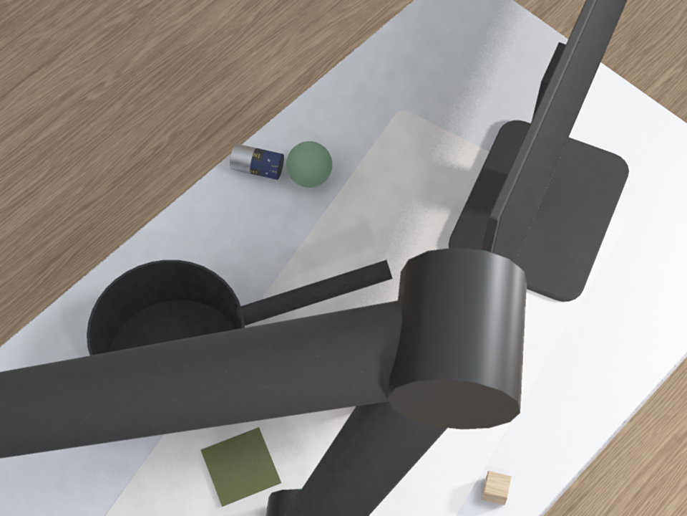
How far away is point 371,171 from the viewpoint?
1526mm

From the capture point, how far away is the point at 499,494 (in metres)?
1.306

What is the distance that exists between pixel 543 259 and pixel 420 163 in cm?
20.1

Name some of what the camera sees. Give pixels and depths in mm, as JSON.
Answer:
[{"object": "battery", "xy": [256, 161], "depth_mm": 1497}, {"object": "monitor", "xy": [574, 181], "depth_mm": 1507}]

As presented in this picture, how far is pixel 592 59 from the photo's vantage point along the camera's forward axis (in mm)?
1334

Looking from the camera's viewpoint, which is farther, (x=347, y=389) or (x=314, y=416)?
(x=314, y=416)

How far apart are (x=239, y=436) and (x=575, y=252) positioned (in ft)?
1.487

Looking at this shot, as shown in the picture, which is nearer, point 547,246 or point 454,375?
point 454,375

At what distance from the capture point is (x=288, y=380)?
704 millimetres

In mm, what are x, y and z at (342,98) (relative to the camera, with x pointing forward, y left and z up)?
(1579, 1, 205)

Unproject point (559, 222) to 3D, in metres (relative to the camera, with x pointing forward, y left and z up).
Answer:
(1.480, -0.262, 0.043)

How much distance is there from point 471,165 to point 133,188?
90.3 centimetres

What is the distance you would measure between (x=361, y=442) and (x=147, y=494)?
1.911ft

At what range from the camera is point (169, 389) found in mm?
733

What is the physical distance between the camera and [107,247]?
2192 mm

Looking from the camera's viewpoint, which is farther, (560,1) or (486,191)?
(560,1)

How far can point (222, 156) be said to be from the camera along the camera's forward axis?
228.3 cm

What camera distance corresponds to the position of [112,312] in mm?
1380
